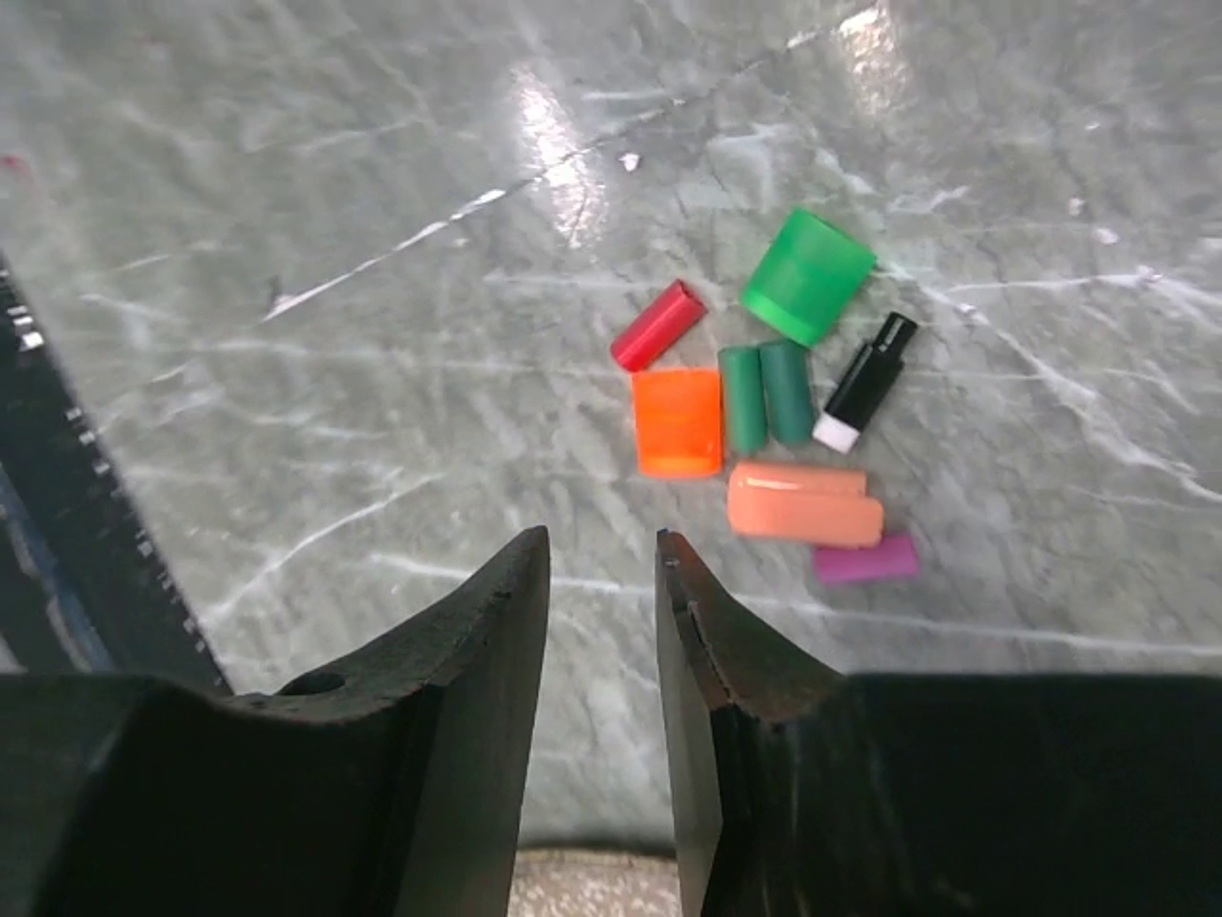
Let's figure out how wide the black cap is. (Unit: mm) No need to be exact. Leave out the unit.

13

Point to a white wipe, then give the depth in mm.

White wipe not found

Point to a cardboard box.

Not in the image

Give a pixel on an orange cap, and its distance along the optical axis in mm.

678,423, 228mm

